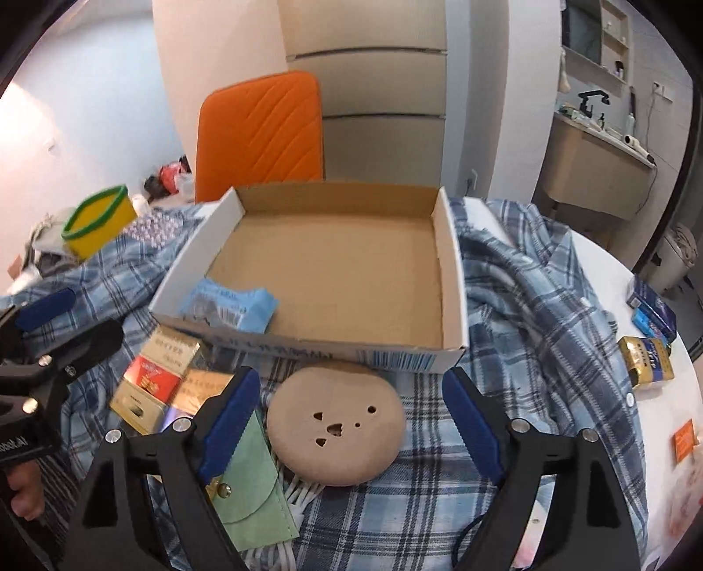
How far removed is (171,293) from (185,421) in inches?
6.99

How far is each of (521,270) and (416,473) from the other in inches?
6.66

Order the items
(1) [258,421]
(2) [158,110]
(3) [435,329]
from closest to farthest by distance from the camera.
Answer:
(1) [258,421] < (3) [435,329] < (2) [158,110]

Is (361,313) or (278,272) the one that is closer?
(361,313)

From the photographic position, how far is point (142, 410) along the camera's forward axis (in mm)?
134

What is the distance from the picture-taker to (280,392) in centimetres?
14.9

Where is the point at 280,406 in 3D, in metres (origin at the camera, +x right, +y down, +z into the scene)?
(-0.041, 0.064, 0.142)

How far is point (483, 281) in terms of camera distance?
0.700ft

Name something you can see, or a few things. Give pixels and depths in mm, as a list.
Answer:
- shallow cardboard box (452,282): 186 mm
- blue plaid shirt (536,307): 166 mm
- light-blue soft packet (231,305): 188 mm
- green felt pouch (255,475): 119 mm

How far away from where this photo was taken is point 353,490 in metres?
0.13

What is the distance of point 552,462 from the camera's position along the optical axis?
5.2 centimetres

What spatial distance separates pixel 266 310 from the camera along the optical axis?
20.2 cm

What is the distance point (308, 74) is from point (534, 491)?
59.1 centimetres

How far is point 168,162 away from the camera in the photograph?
7.602ft

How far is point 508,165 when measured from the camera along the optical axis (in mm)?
877

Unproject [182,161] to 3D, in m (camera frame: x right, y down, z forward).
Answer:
(-1.816, -1.444, 2.214)

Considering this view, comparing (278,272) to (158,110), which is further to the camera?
(158,110)

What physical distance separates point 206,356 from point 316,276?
0.12 m
